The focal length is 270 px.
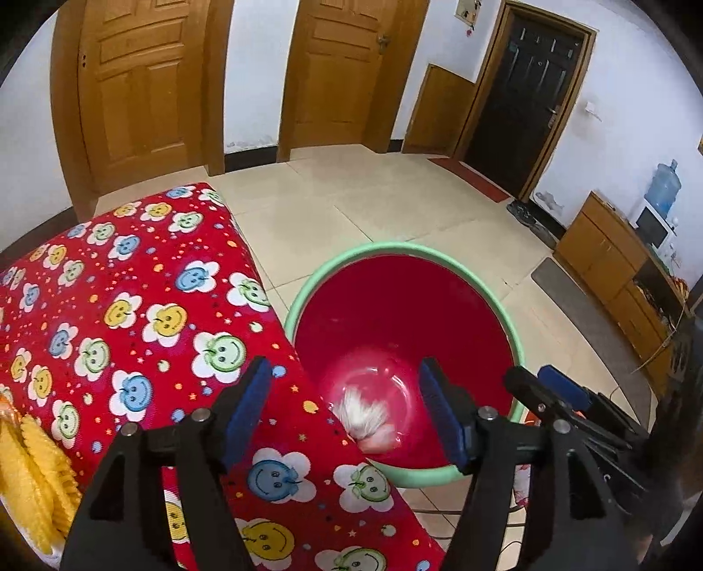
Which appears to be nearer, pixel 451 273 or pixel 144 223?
pixel 144 223

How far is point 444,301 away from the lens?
32.5 centimetres

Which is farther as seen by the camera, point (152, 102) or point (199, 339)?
point (152, 102)

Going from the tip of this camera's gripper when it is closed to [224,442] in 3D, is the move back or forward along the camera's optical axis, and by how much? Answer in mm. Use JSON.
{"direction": "back", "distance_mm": 66}

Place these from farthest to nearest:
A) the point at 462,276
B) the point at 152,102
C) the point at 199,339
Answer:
1. the point at 152,102
2. the point at 462,276
3. the point at 199,339

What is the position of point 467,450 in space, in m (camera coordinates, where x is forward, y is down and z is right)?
(0.063, 0.046, 0.034)

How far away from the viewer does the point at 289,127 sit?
1.44 meters

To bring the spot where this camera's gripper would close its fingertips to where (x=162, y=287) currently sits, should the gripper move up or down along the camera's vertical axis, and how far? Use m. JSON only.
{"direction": "up", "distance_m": 0.038}

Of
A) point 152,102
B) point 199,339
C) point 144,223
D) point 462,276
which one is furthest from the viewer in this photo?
point 152,102

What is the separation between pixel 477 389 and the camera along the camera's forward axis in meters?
0.29

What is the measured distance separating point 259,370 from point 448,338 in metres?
0.30

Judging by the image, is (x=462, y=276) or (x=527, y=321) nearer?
(x=462, y=276)

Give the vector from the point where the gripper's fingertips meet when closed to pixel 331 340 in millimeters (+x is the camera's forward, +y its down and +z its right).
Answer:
(235, 33, -24)

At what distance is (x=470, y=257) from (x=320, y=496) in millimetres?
1368

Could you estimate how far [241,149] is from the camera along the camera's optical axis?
1.36 m

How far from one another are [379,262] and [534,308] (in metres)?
1.23

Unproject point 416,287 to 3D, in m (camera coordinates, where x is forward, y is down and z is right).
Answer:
(0.327, -0.005, 0.084)

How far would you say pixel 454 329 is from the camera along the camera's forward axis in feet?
1.09

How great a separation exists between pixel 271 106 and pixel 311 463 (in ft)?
5.48

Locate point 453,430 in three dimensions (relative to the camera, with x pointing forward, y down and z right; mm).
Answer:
(71, 43, 33)

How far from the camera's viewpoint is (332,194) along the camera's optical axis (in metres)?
1.43

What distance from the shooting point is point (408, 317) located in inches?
14.46

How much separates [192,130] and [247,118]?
36.9 centimetres

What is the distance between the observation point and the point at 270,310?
19.9 cm

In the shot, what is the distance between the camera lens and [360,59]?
1441 millimetres

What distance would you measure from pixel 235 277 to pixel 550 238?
229.8cm

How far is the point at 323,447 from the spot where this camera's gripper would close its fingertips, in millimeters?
60
